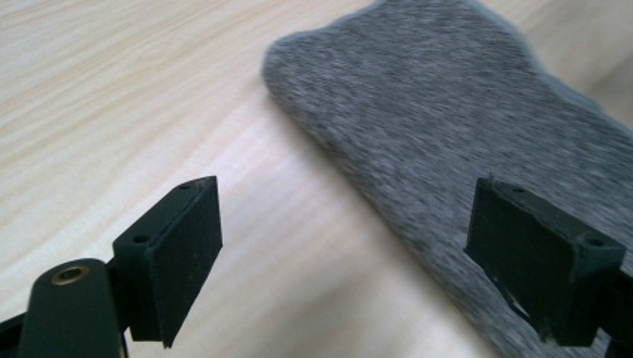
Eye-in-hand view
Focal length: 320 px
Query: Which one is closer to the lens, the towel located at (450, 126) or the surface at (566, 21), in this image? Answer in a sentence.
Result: The nearer one is the towel located at (450, 126).
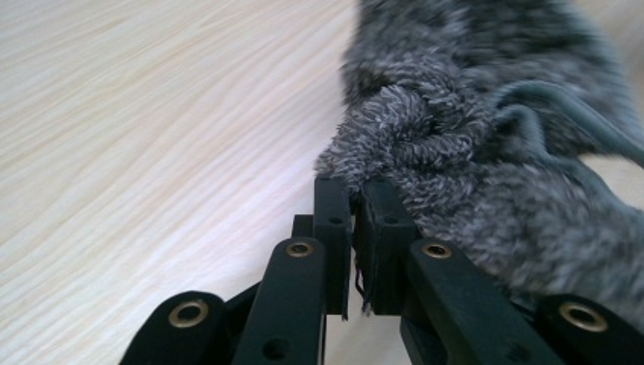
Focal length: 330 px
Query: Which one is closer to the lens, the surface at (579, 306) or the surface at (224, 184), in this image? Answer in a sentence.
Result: The nearer one is the surface at (579, 306).
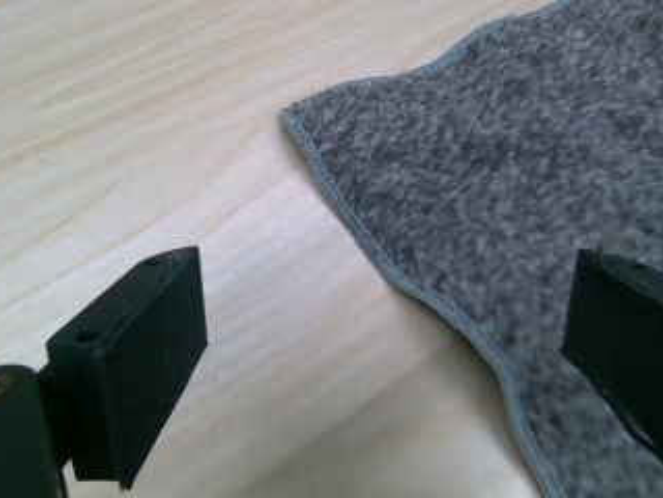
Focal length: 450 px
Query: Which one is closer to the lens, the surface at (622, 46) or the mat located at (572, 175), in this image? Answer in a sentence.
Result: The nearer one is the mat located at (572, 175).
